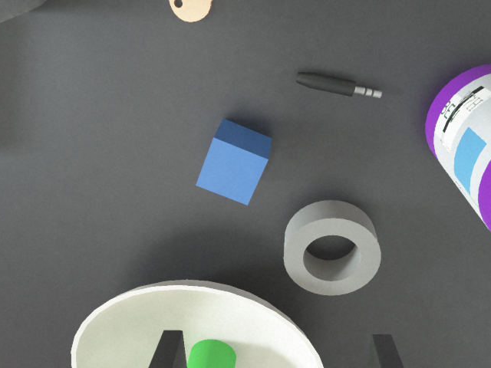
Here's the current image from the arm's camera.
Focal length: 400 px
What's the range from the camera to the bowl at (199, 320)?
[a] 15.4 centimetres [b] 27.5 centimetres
b
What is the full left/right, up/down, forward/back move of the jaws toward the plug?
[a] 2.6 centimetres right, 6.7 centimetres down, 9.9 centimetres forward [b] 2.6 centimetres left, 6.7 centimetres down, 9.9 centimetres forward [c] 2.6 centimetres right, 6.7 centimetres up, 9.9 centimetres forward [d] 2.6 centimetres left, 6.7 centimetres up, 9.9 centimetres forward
c
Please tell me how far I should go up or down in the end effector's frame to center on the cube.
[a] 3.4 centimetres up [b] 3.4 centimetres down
a
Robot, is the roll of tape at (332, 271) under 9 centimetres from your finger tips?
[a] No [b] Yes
a
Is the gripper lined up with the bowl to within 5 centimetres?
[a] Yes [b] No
b
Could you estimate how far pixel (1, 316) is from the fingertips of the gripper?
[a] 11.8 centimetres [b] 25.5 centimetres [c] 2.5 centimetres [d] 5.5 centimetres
b
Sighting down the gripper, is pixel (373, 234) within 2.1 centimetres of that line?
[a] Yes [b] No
b
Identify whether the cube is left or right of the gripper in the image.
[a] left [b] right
a
